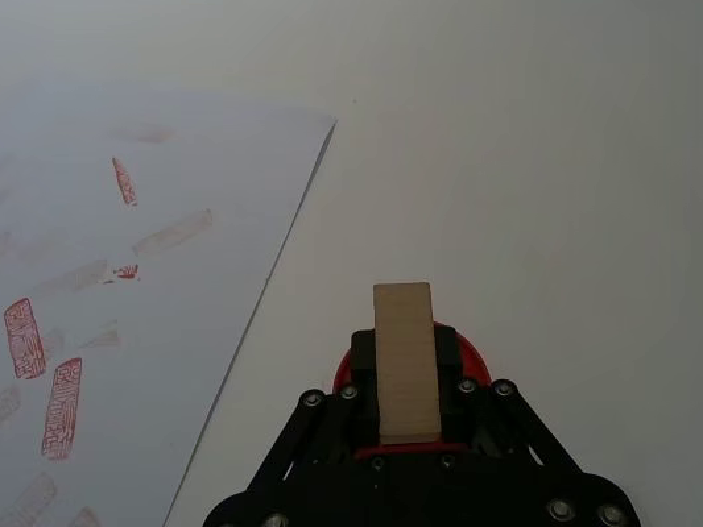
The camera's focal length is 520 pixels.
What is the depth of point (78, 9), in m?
0.365
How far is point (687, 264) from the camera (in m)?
0.246
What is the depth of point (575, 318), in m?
0.235
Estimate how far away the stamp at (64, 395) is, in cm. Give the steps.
Physical span ≈ 4.1 cm
Endpoints: (55, 458), (70, 359)
Span in pixels = √((70 − 55)² + (458 − 359)²) = 100 px
Depth = focal length × physical span ÷ span in pixels = 520 × 4.1 ÷ 100 = 21.3 cm
